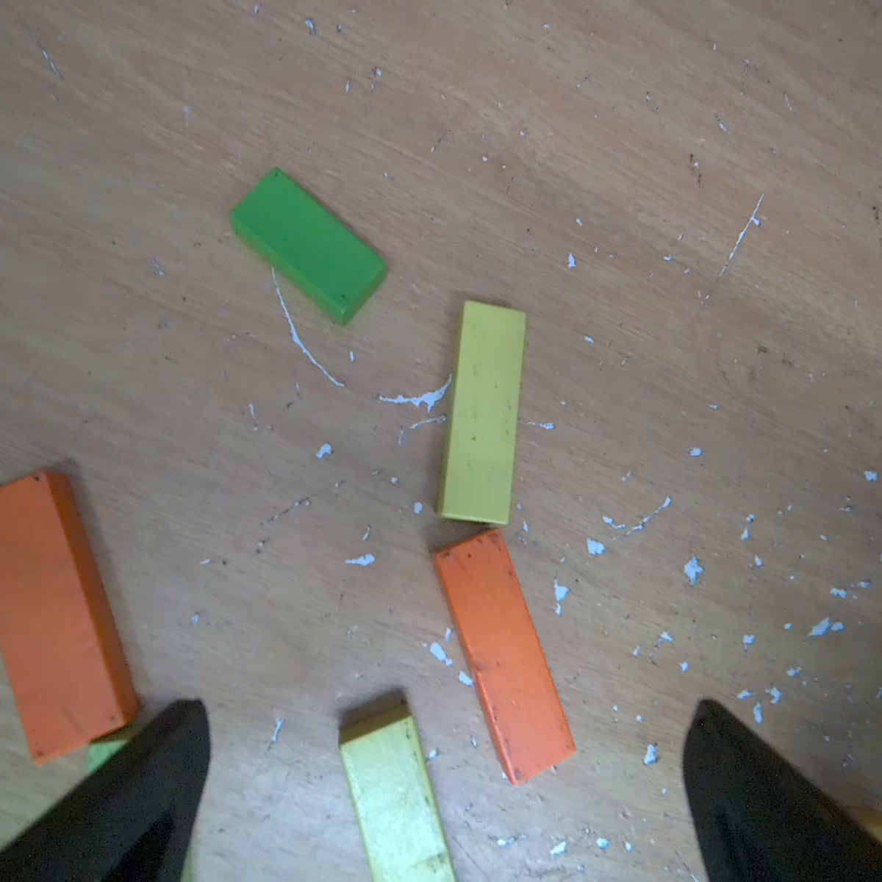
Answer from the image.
The remaining forward travel before the fingers are even with the orange plank near (x=503, y=652) is 7.8 centimeters.
Compared with the fingertips, the orange plank near (x=503, y=652) sits off to the side by 2.7 centimeters right.
